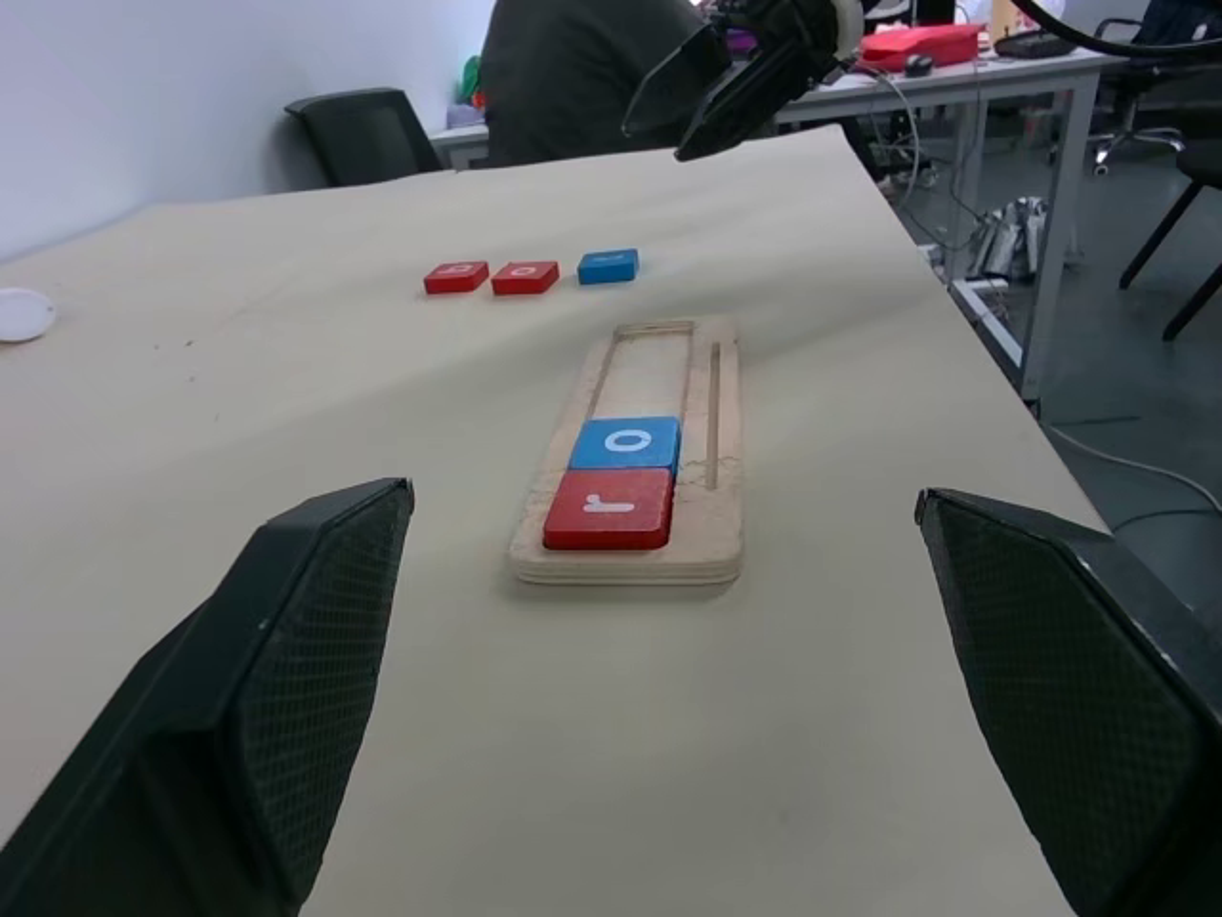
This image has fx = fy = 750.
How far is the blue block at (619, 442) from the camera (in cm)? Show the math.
Physical size ~ 3.2 cm
Opposite edges: (578, 441), (679, 445)
Size in pixels = sqrt((679 - 578)**2 + (445 - 441)**2) = 101 px
Depth = focal length * physical size / size in pixels = 750 * 3.2 / 101 = 23.8 cm
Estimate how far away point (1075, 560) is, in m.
0.072
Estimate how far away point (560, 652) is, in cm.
17.4
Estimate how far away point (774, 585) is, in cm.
18.4
